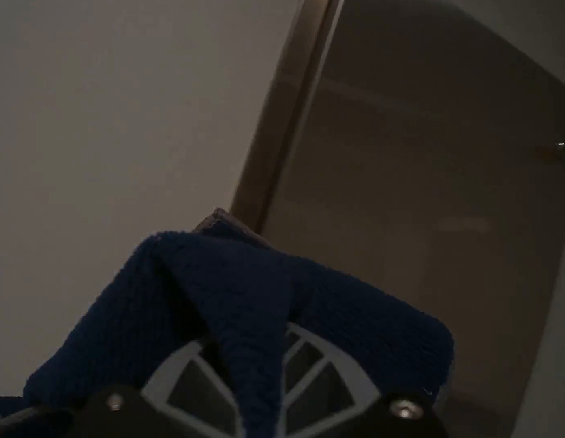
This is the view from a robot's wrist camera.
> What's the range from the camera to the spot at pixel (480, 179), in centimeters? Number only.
33.9
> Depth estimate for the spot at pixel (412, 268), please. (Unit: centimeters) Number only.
31.6
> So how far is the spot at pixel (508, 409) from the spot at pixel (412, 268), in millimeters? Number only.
187
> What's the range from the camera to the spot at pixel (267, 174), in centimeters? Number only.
32.0
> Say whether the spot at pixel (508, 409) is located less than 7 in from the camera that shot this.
Nope.
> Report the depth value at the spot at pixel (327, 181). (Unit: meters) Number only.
0.292
